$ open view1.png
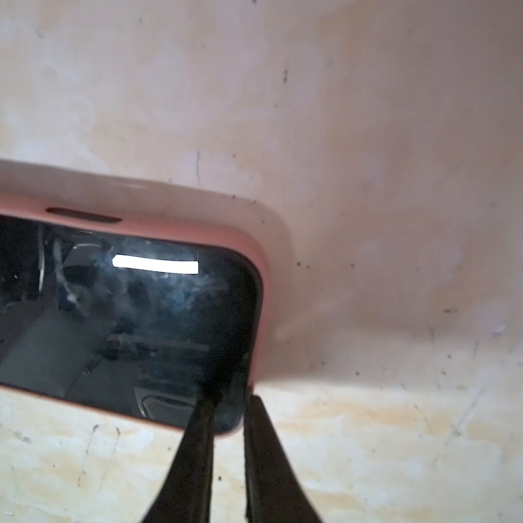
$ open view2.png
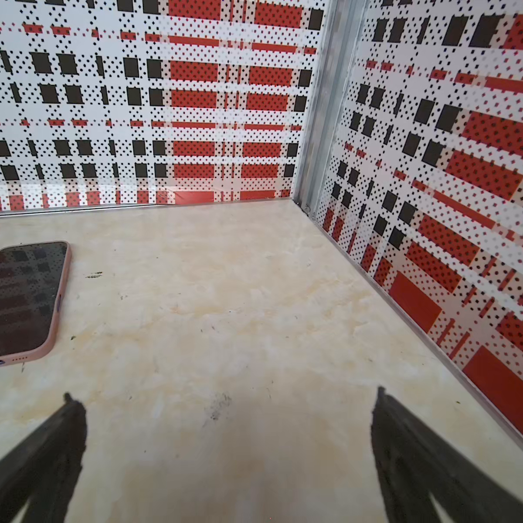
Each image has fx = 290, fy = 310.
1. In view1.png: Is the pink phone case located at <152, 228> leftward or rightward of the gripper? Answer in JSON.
{"value": "left"}
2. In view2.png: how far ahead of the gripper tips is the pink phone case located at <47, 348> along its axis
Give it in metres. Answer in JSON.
{"value_m": 0.119}
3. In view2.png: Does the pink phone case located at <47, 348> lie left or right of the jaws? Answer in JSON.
{"value": "left"}
